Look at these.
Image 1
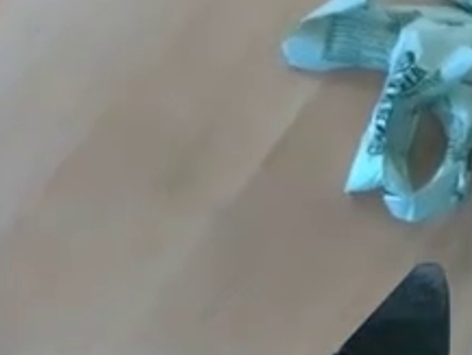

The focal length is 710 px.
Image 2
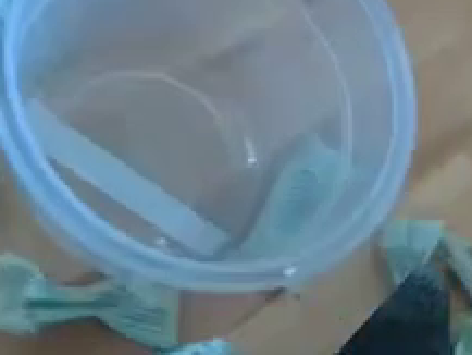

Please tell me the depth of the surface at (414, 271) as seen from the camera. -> Somewhere near 270 millimeters.
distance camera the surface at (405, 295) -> The camera is 92 millimeters from the surface at (405, 295).
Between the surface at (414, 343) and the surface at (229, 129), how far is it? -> Somewhere around 197 millimeters.
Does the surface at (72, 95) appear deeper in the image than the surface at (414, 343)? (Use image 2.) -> Yes
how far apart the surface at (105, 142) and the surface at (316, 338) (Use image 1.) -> Roughly 83 millimeters in a straight line.
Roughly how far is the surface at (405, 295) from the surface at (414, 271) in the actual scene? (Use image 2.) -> I get 186 millimeters.
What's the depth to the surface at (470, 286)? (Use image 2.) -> Maybe 277 millimeters.
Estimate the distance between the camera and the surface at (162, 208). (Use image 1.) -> Around 214 millimeters.
